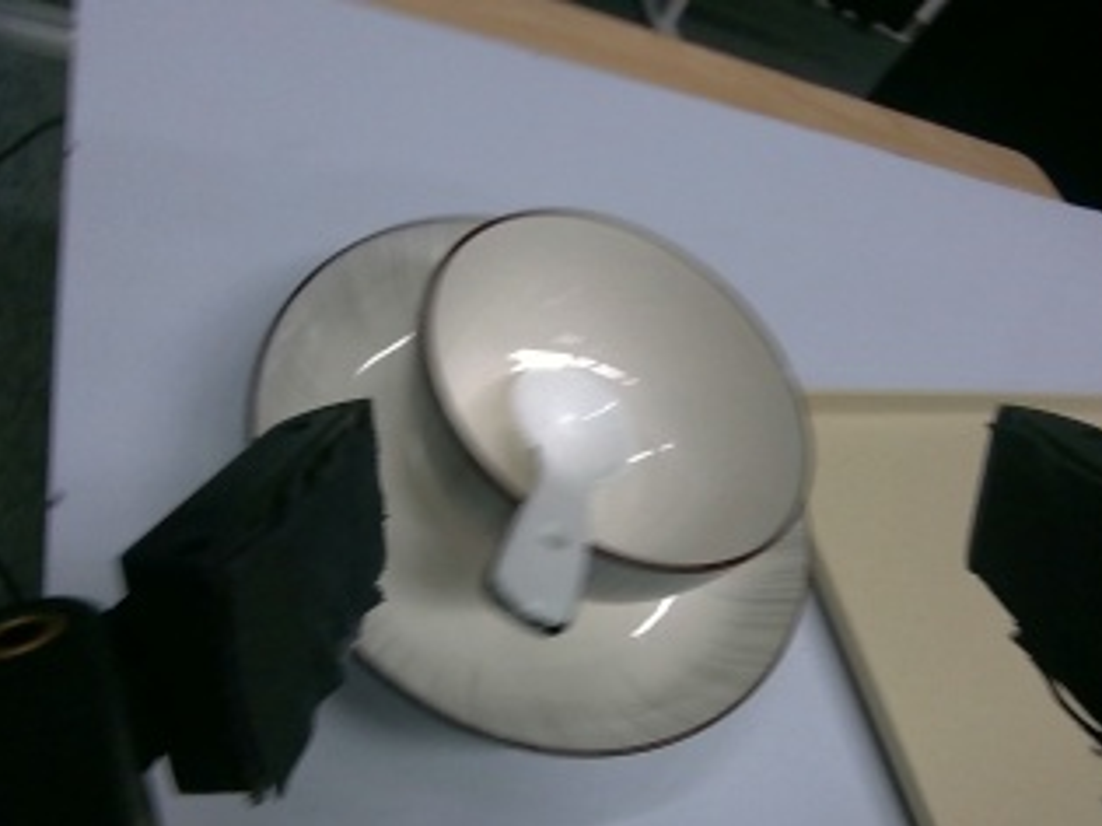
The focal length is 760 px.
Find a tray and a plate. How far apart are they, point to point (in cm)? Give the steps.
Tray: at (1002, 771), depth: about 27.7 cm
Plate: at (599, 691), depth: about 20.6 cm
Gap across the image: about 15.8 cm
Depth gap = 27.7 - 20.6 = 7.1 cm
Straight-line distance = sqrt(gap across the image^2 + depth gap^2) = sqrt(15.8^2 + 7.1^2) = 17.3 cm
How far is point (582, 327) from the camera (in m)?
0.235
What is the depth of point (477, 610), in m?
0.210
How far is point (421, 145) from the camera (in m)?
0.306
